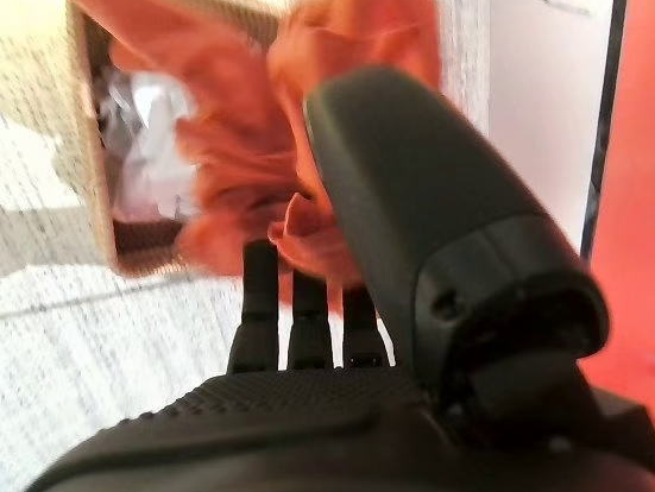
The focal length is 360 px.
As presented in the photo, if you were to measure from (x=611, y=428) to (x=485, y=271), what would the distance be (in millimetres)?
28

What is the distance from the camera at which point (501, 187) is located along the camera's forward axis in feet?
0.189

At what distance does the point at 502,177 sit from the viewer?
0.194 ft

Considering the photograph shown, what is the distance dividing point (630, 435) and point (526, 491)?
21mm

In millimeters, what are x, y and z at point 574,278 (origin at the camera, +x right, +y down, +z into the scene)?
(34, 5, 50)

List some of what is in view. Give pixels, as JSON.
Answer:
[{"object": "red cloth", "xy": [260, 161]}]

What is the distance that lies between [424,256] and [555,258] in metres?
0.018

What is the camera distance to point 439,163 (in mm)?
62

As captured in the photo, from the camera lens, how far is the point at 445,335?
51mm

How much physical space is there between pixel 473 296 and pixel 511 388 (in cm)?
1.4

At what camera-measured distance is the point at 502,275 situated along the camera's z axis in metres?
0.049

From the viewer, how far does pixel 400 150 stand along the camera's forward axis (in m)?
0.066

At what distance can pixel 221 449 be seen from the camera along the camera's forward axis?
0.052 meters

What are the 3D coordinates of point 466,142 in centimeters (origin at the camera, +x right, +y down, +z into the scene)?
(2.5, -1.9, 6.4)

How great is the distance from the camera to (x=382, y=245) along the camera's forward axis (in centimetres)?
6.1
